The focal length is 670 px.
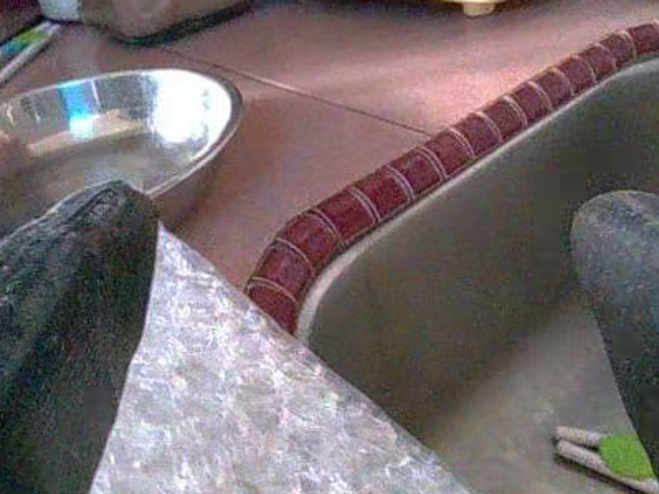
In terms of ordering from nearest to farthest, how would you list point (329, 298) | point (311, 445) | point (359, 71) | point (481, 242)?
1. point (311, 445)
2. point (329, 298)
3. point (481, 242)
4. point (359, 71)

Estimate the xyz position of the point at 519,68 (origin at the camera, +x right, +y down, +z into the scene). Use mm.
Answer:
(98, -92, 331)

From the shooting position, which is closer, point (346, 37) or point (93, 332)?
point (93, 332)

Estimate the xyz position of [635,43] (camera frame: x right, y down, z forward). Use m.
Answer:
(0.164, -0.109, 0.343)

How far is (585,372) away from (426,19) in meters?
0.233

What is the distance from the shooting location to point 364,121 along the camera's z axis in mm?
308

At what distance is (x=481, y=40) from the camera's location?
1.209 feet

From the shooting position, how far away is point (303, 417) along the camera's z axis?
13.1 cm

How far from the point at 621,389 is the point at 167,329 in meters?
0.103

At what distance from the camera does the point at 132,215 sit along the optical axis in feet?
0.302

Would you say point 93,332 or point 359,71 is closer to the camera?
point 93,332

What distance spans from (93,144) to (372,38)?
0.184m

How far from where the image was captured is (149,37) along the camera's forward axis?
0.451m

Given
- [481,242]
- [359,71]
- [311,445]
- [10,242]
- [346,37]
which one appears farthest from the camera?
[346,37]

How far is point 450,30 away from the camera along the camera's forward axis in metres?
0.389

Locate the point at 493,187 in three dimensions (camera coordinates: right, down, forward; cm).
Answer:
(7.3, -2.7, 29.5)

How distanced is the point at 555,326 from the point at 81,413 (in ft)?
1.074

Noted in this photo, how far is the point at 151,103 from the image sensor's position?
312 millimetres

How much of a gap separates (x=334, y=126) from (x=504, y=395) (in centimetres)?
16.1

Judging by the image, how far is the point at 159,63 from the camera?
1.398 ft

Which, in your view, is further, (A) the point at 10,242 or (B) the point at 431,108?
(B) the point at 431,108

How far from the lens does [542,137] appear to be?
0.310m

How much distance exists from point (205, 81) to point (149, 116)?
0.039 meters
